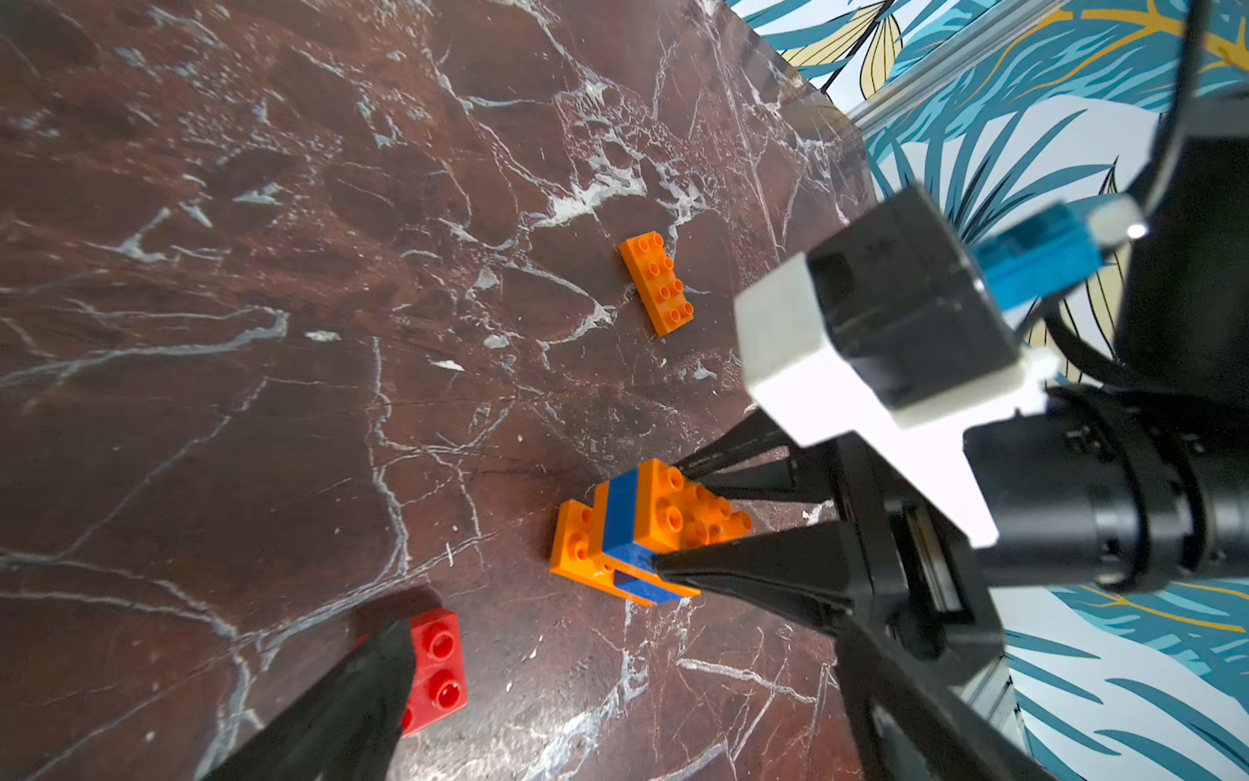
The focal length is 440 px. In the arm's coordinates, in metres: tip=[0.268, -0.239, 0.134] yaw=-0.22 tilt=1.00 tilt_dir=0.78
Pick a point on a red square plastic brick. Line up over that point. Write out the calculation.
Red square plastic brick: pixel (440, 690)
Spot straight below the gripper: (437, 592)
Offset right in the picture ≈ -0.004 m
Offset up in the picture ≈ -0.029 m
Picture right, in the arm's axes = (cos(yaw), sin(yaw)) = (cos(-0.22), sin(-0.22)) = (0.976, -0.218)
Picture up, in the arm's axes = (-sin(yaw), cos(yaw)) = (0.218, 0.976)
Move = offset right × picture right + offset up × picture up = -0.004 × (0.976, -0.218) + (-0.029) × (0.218, 0.976) = (-0.010, -0.027) m
Goal = tip + move = (0.268, -0.239) + (-0.010, -0.027) = (0.258, -0.266) m
Distance to move = √((-0.010)² + (-0.027)²) = 0.029 m
Lined up before moving (within 0.02 m)? 0.029 ≥ 0.02, so no
